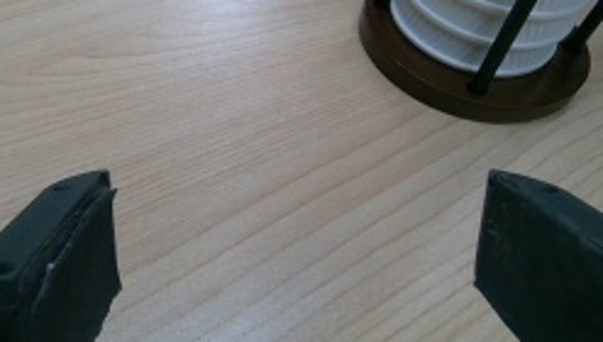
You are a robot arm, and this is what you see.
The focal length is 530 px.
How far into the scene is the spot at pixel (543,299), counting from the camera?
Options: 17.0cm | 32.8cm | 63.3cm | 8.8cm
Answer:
8.8cm
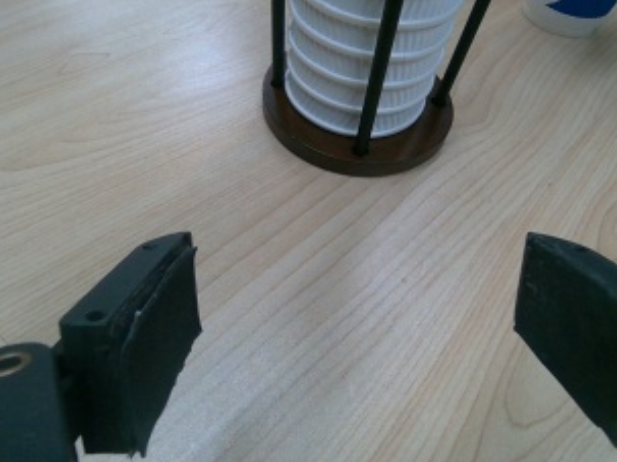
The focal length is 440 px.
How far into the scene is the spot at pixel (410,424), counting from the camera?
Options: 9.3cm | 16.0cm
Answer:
16.0cm
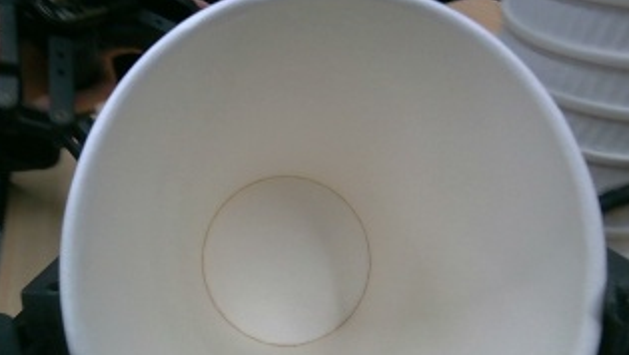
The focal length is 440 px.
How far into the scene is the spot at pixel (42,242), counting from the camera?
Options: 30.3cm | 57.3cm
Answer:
30.3cm
